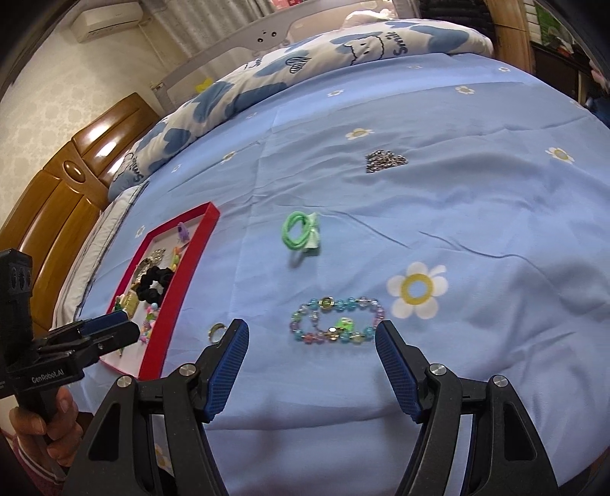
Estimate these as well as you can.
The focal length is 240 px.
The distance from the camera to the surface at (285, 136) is 0.44 m.
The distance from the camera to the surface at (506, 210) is 0.16 m.
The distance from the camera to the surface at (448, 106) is 0.31 m.
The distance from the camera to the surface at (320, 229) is 0.24 m.
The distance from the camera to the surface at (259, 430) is 0.14 m.
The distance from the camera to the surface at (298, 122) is 0.46 m.
